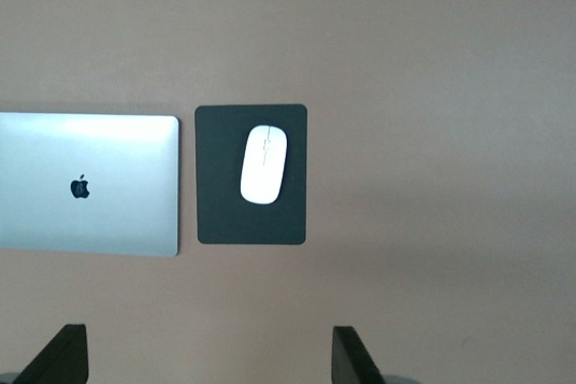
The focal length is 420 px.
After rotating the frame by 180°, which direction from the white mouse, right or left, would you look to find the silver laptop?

Right.

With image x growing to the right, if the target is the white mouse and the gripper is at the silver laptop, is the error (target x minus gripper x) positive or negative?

Positive.

